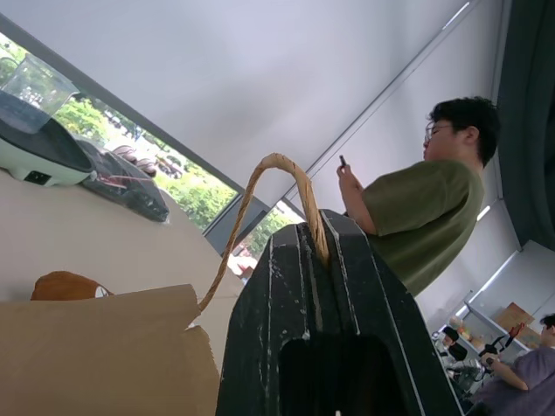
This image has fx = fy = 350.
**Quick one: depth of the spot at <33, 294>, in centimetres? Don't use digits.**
twenty-eight centimetres

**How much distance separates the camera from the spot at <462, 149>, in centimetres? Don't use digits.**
one hundred eight centimetres

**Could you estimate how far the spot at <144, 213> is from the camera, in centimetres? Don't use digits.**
sixty-six centimetres

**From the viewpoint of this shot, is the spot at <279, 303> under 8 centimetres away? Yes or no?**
yes

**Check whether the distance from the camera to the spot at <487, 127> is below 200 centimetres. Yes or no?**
yes

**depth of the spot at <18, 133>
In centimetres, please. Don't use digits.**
forty-seven centimetres

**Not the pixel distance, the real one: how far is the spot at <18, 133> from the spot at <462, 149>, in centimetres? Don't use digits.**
one hundred twelve centimetres

